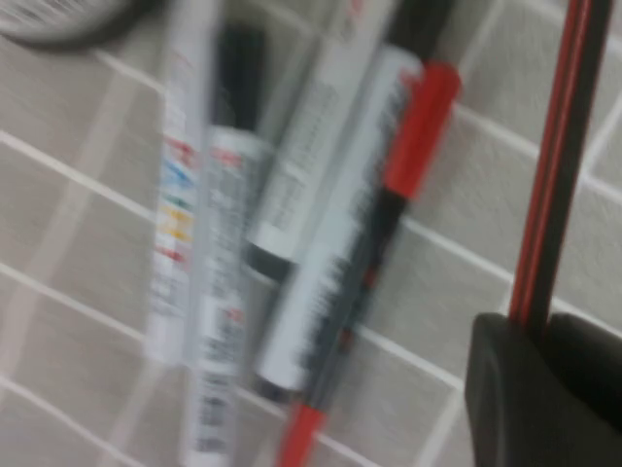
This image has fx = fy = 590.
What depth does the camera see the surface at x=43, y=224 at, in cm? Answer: 19.7 centimeters from the camera.
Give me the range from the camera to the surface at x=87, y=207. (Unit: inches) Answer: Looks like 7.7 inches.
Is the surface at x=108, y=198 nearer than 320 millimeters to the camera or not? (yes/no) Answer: Yes.
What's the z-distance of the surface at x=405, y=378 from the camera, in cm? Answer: It's roughly 18.9 centimeters from the lens.
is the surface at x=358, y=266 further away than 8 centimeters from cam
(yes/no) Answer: Yes.
